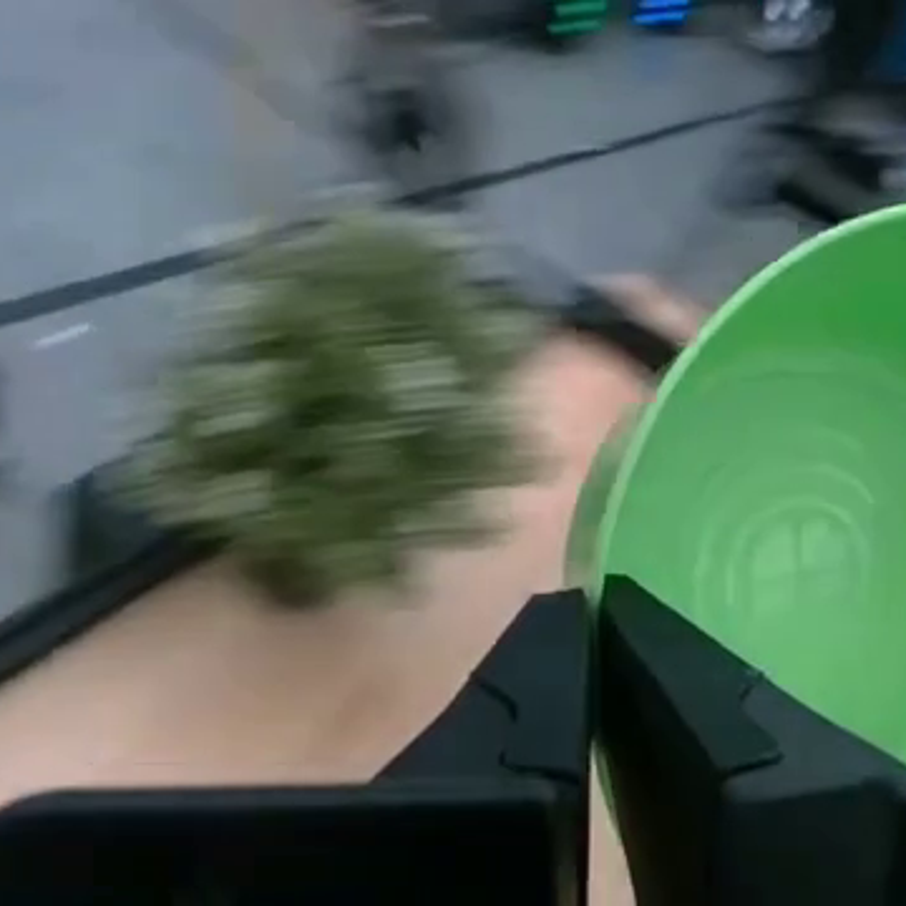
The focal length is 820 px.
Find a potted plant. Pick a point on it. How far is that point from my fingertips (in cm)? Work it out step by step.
Where the fingertips would meet: pixel (578, 603), depth: about 11.0 cm
Potted plant: pixel (330, 401), depth: about 31.6 cm
Ahead = object depth - fingertip depth = 31.6 - 11.0 = 20.6 cm
Right of the fingertips: about -7.7 cm
Down from the fingertips: about -4.2 cm
Total distance = sqrt(ahead^2 + right^2 + down^2) = sqrt(20.6^2 + (-7.7)^2 + (-4.2)^2) = 22.4 cm
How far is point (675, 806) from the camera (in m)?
0.067
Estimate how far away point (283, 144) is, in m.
2.672
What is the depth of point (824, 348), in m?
0.141
